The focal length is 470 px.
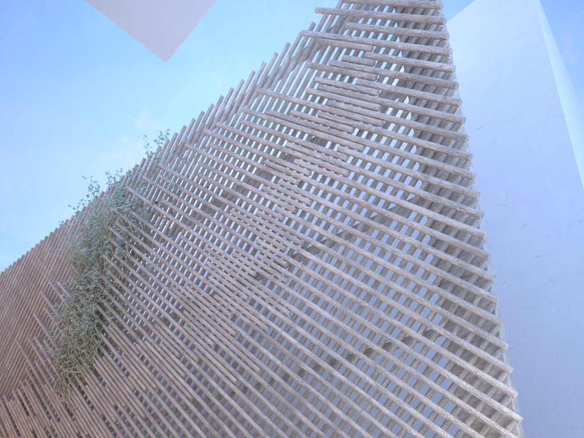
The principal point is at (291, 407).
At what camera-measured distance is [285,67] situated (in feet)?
11.1

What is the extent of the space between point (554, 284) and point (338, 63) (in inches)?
76.5

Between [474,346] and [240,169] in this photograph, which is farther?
[240,169]

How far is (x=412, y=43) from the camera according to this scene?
2727mm

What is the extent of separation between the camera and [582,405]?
2718 mm

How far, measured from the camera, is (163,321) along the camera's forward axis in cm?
373

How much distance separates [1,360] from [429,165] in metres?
5.13

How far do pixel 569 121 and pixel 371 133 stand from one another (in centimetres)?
152

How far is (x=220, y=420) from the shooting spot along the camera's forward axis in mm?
3058

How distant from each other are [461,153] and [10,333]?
206 inches

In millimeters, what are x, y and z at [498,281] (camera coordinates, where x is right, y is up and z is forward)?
(1391, 852, 3166)

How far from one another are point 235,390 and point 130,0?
2.48 meters

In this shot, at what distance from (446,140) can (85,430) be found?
3.41 meters

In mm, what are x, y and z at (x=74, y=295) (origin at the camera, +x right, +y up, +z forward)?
(-2072, 1074, 4480)

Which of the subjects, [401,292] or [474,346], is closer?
[474,346]

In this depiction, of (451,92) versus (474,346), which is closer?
(474,346)

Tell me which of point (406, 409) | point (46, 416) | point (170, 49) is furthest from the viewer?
point (46, 416)

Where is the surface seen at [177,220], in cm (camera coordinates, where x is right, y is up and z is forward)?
(-91, 148, 372)

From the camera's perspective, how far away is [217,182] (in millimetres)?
3510

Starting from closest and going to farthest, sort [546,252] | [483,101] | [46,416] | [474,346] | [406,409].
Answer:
[474,346]
[406,409]
[546,252]
[483,101]
[46,416]

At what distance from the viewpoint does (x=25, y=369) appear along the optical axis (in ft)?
16.1

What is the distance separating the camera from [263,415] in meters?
2.84

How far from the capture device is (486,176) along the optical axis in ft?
10.9
